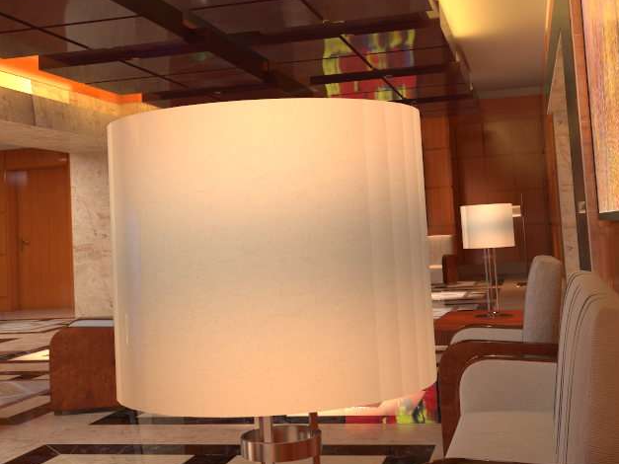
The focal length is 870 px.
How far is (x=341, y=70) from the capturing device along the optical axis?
1150 centimetres

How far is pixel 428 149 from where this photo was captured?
1803 centimetres

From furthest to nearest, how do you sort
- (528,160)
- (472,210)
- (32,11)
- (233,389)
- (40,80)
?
(528,160)
(40,80)
(32,11)
(472,210)
(233,389)

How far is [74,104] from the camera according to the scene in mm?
13119

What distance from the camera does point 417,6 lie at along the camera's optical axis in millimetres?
8327

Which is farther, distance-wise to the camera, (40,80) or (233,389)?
(40,80)

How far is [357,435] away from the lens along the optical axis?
503 cm

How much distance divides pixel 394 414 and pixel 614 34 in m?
3.01

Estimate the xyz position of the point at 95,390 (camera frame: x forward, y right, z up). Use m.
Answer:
(6.12, -1.47, -1.08)

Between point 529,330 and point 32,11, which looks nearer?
point 529,330

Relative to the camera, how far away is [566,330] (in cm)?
293

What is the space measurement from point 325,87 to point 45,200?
681cm

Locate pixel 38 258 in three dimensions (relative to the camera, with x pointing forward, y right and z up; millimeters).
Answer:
(16828, -5161, -489)

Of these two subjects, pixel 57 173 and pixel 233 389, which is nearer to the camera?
pixel 233 389

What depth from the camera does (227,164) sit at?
780 mm

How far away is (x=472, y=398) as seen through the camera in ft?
12.2

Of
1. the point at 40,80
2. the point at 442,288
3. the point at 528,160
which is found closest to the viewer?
the point at 40,80

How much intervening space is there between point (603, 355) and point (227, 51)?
353 inches

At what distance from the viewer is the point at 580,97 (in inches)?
230

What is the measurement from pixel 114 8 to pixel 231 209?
24.6ft

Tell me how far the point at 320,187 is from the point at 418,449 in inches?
160

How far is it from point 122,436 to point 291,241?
486 cm

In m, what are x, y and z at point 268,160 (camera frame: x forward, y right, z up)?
(0.78, -0.04, 0.06)
